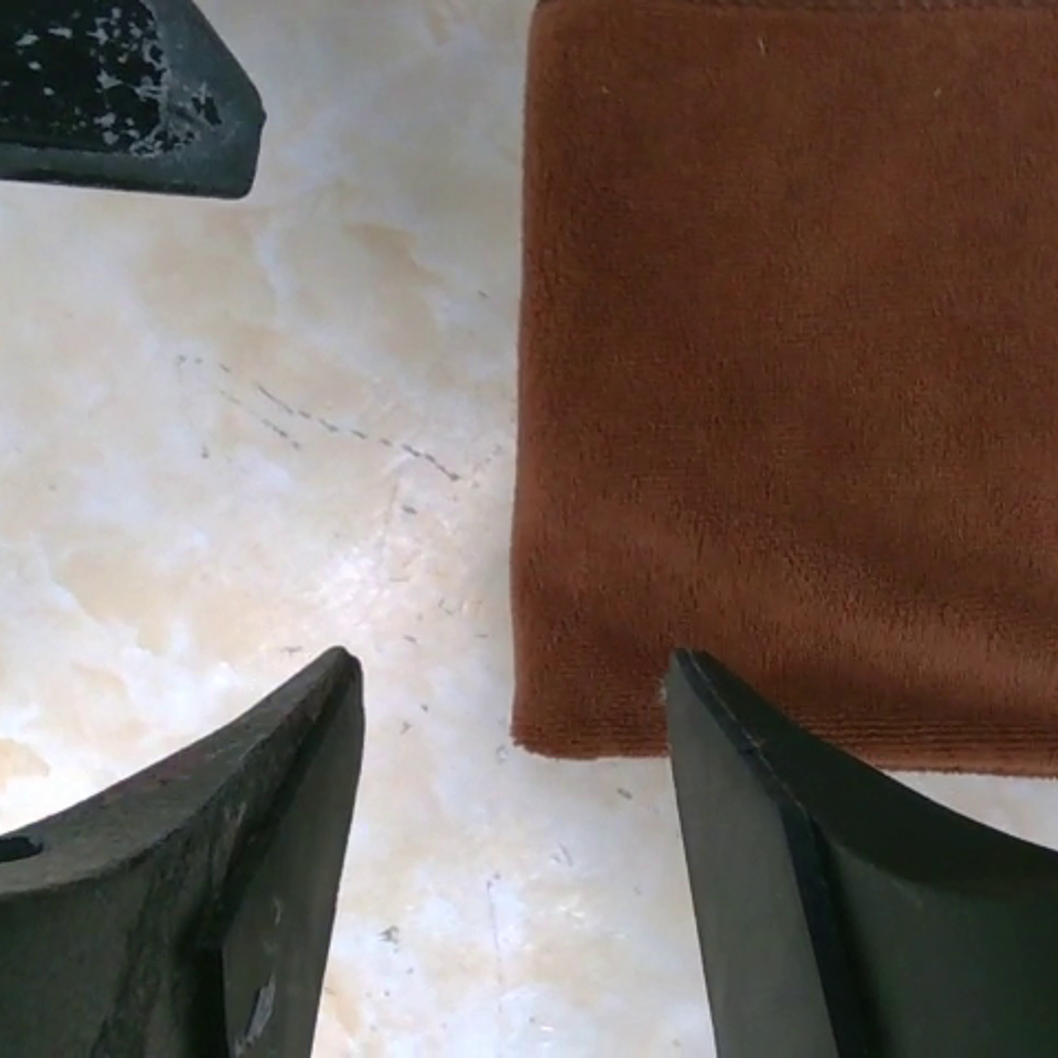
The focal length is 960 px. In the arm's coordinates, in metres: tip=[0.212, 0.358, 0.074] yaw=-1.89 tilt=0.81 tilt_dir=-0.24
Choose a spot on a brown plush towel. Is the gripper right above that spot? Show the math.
Brown plush towel: pixel (1001, 353)
Going straight down, the gripper lands at: (545, 620)
Error right in the image ~ 0.088 m
Error up in the image ~ 0.053 m
Image right, in the arm's axes = (cos(yaw), sin(yaw)) = (cos(-1.89), sin(-1.89)) = (-0.314, -0.949)
Image up, in the arm's axes = (-sin(yaw), cos(yaw)) = (0.949, -0.314)
Move = error right * image right + error up * image up = 0.088 * (-0.314, -0.949) + 0.053 * (0.949, -0.314) = (0.023, -0.100) m
New position = tip + move = (0.212, 0.358) + (0.023, -0.100) = (0.235, 0.258) m
Distance to move = sqrt(0.023**2 + (-0.100)**2) = 0.103 m
Lined up (within 0.02 m)? 0.103 >= 0.02, so no
